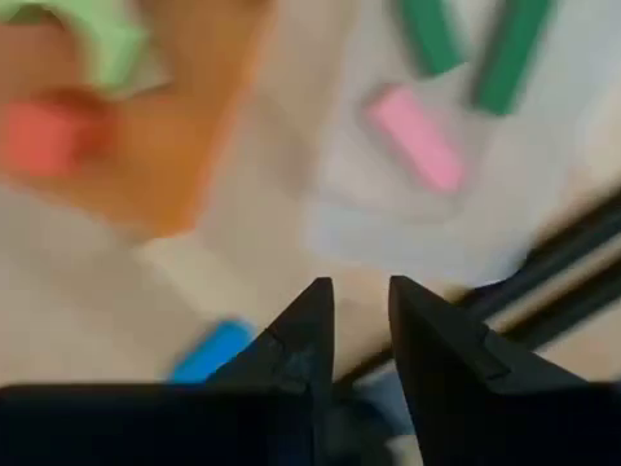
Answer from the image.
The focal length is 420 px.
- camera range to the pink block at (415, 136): 0.262 m
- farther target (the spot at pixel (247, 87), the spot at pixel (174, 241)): the spot at pixel (174, 241)
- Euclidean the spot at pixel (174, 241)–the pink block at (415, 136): 0.178 m
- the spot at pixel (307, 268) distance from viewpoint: 0.312 m
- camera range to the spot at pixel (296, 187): 0.286 m
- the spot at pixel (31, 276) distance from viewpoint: 0.299 m
